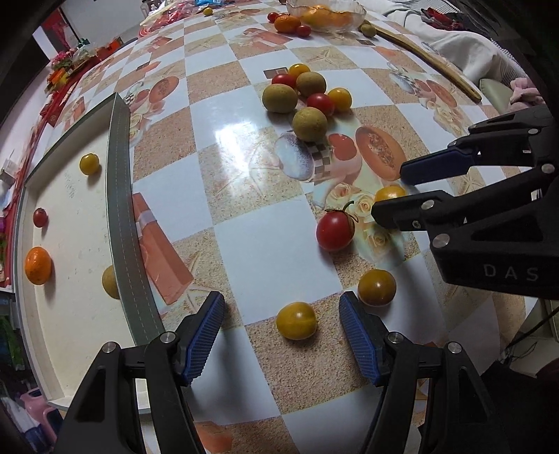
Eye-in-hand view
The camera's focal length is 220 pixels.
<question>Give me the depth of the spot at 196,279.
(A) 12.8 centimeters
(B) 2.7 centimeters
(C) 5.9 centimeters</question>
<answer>A</answer>
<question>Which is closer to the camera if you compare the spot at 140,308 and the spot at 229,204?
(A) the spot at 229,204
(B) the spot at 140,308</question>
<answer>B</answer>
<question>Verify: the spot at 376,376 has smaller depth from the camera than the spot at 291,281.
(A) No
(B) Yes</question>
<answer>B</answer>
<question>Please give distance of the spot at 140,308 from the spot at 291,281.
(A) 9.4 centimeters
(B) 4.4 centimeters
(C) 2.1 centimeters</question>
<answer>A</answer>
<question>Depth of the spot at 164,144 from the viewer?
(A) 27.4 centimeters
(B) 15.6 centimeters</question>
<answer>B</answer>
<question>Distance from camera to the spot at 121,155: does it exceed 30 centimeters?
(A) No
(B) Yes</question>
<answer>A</answer>
